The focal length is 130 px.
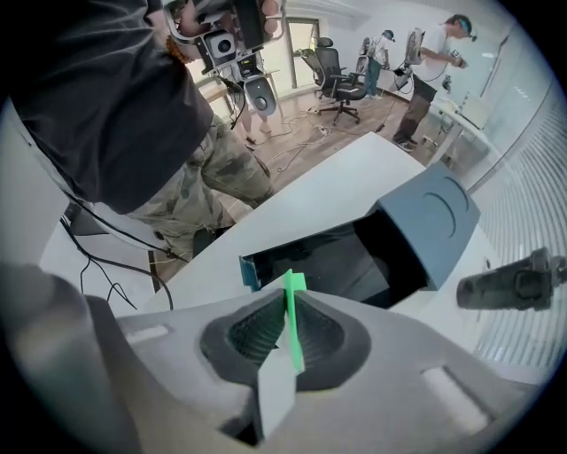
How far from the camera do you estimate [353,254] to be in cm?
21.1

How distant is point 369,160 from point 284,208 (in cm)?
23.3

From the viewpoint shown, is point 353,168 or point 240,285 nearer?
point 240,285

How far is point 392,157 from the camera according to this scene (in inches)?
10.49

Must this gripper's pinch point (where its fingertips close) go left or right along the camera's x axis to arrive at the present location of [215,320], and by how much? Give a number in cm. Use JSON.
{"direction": "left", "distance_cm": 3.0}

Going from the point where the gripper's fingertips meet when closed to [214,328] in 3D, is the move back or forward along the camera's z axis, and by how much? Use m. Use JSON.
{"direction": "back", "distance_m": 0.053}

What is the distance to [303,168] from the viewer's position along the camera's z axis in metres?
1.314

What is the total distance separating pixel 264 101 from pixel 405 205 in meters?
1.538

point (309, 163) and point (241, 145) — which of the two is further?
point (309, 163)

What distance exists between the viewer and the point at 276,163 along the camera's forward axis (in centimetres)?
141.1

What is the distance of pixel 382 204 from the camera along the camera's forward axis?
0.480 ft

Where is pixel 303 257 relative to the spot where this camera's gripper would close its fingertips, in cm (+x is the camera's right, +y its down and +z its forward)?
(3.5, 0.6, 11.2)

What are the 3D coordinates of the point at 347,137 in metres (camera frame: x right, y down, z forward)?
(0.765, -1.055, 1.429)

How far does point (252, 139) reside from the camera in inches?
64.06

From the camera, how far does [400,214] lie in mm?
139

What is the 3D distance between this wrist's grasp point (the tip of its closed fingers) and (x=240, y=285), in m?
0.142

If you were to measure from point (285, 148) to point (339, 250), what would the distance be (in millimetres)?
1596

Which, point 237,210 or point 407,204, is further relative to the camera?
point 237,210

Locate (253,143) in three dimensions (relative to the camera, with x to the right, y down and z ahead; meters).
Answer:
(-0.444, -1.078, 1.647)

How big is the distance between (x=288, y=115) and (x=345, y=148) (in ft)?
7.416

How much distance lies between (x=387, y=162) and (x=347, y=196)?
0.157 metres

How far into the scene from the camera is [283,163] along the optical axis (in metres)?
1.396

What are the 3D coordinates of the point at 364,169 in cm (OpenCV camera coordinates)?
(17.1, -11.5, 25.9)

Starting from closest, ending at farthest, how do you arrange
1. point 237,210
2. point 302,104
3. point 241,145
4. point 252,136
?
point 241,145
point 237,210
point 252,136
point 302,104

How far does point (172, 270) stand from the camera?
105.1 cm

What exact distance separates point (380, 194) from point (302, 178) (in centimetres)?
16.2

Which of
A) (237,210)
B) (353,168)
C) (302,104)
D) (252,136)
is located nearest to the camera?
(353,168)
